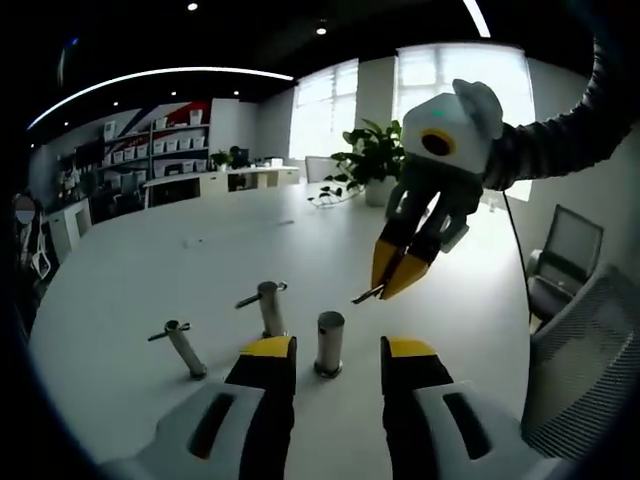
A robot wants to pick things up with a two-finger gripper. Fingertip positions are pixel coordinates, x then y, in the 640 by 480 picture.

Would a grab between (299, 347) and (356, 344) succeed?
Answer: Yes

